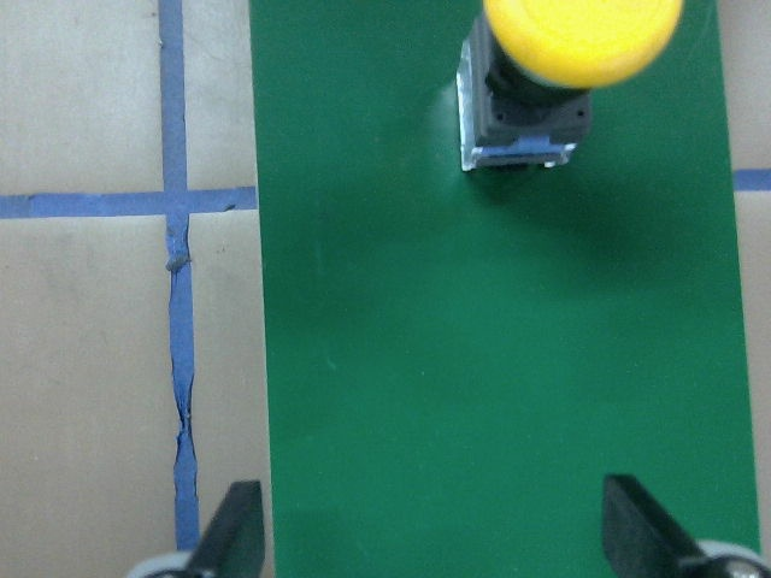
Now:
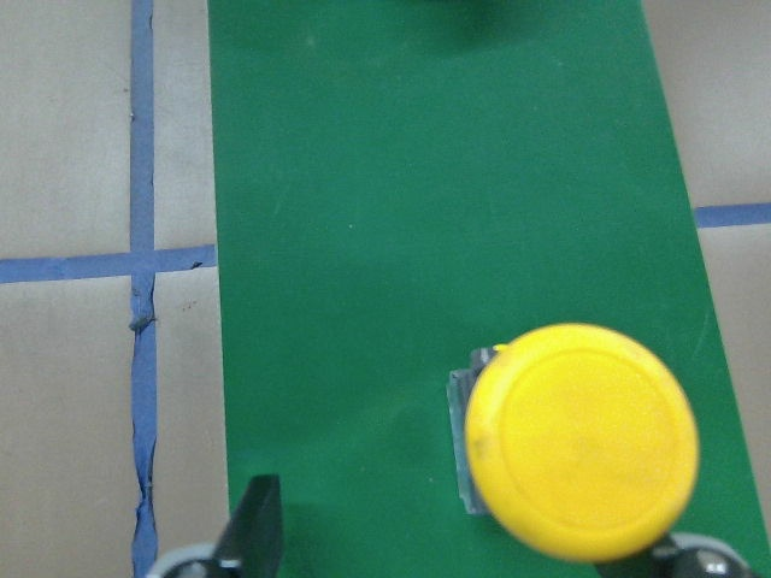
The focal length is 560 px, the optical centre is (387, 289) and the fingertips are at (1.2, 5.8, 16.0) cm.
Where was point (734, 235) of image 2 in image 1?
[765, 202]
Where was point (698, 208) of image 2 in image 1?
[739, 171]
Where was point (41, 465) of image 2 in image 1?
[88, 393]
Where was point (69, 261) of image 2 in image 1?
[104, 198]
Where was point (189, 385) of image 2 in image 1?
[225, 326]
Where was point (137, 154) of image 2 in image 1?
[168, 87]
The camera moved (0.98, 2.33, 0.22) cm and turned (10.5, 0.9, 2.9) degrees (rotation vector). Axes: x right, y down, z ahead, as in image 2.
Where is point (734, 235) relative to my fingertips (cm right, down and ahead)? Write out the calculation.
In image 1: (765, 202)
Lens distortion: small
With the camera's turn undone = (765, 202) rotated by (-10.5, -0.9, -2.9) degrees = (745, 287)
Shift in y = 287 − 235 = 52 px
Pixels from centre = 287 − 289 = -2 px
Depth = (focal length × move down − pixels from centre × move ahead) ÷ shift = (560 × 2.33 − (-2) × 0.22) ÷ 52 = (1304.8 − (-0.44)) ÷ 52 = 1305.24 ÷ 52 = 25.1 cm
Right of the camera = (x − centre x) × depth ÷ focal length = (734 − 387) × 25.1 ÷ 560 = 15.6 cm
Down from the camera = (y − centre y) × depth ÷ focal length = (235 − 289) × 25.1 ÷ 560 = -2.4 cm
Offset = (right, down, depth) − fingertips = (15.6, -2.4, 25.1) − (1.2, 5.8, 16.0) = (14.4, -8.2, 9.1) cm
Between the fingers? no
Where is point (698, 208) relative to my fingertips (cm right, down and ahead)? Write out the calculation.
In image 1: (739, 171)
Lens distortion: small
With the camera's turn undone = (739, 171) rotated by (-10.5, -0.9, -2.9) degrees = (715, 259)
Shift in y = 259 − 208 = 51 px
Pixels from centre = 259 − 289 = -30 px
Depth = (focal length × move down − pixels from centre × move ahead) ÷ shift = (560 × 2.33 − (-30) × 0.22) ÷ 51 = (1304.8 − (-6.6)) ÷ 51 = 1311.4 ÷ 51 = 25.7 cm
Right of the camera = (x − centre x) × depth ÷ focal length = (698 − 387) × 25.7 ÷ 560 = 14.3 cm
Down from the camera = (y − centre y) × depth ÷ focal length = (208 − 289) × 25.7 ÷ 560 = -3.7 cm
Offset = (right, down, depth) − fingertips = (14.3, -3.7, 25.7) − (1.2, 5.8, 16.0) = (13.1, -9.5, 9.7) cm
Between the fingers? no
